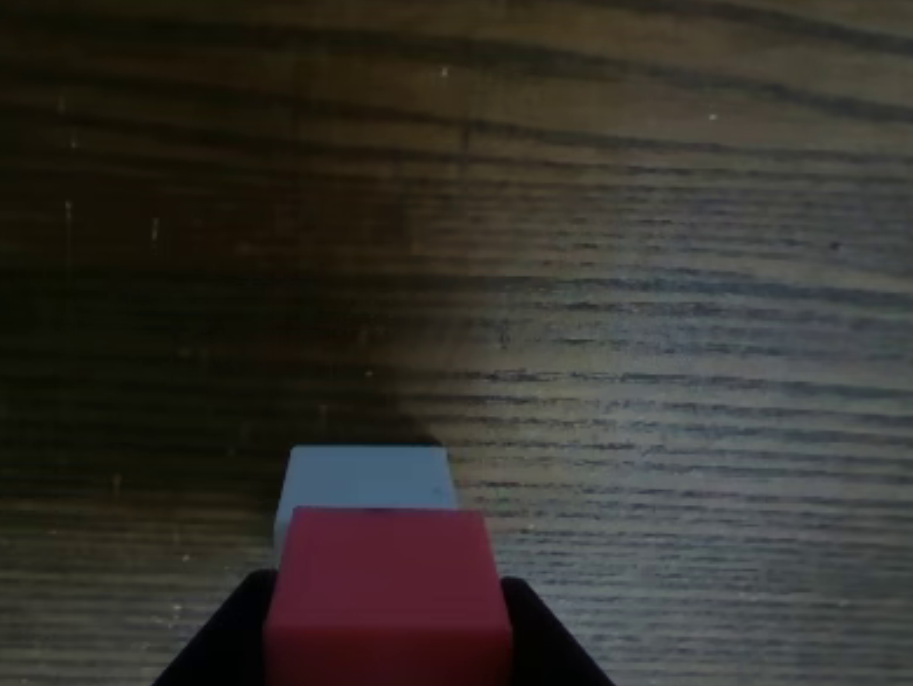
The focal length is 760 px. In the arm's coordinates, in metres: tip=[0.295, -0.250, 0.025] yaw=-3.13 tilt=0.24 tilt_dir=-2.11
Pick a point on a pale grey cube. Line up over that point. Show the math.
Pale grey cube: pixel (368, 481)
Where the gripper would land: (378, 622)
Offset right in the picture ≈ 0.000 m
Offset up in the picture ≈ 0.010 m
Picture right, in the arm's axes = (cos(yaw), sin(yaw)) = (cos(-3.13), sin(-3.13)) = (-1.000, -0.012)
Picture up, in the arm's axes = (-sin(yaw), cos(yaw)) = (0.012, -1.000)
Move = offset right × picture right + offset up × picture up = 0.000 × (-1.000, -0.012) + 0.010 × (0.012, -1.000) = (0.000, -0.010) m
Target = tip + move = (0.295, -0.250) + (0.000, -0.010) = (0.295, -0.260) m
Length of the move = √(0.000² + (-0.010)²) = 0.010 m
Lined up before moving (within 0.02 m)? 0.010 < 0.02, so yes
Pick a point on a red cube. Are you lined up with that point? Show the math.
Red cube: pixel (382, 645)
Where the gripper would land: (378, 622)
Offset right in the picture ≈ -0.001 m
Offset up in the picture ≈ 0.012 m, ignoring height (the point only appears below the landing spot because of the viewpoint)
Picture right, in the arm's axes = (cos(yaw), sin(yaw)) = (cos(-3.13), sin(-3.13)) = (-1.000, -0.012)
Picture up, in the arm's axes = (-sin(yaw), cos(yaw)) = (0.012, -1.000)
Move = offset right × picture right + offset up × picture up = -0.001 × (-1.000, -0.012) + 0.012 × (0.012, -1.000) = (0.001, -0.012) m
Target = tip + move = (0.295, -0.250) + (0.001, -0.012) = (0.296, -0.262) m
Length of the move = √(0.001² + (-0.012)²) = 0.012 m
Lined up (within 0.02 m)? 0.012 < 0.02, so yes
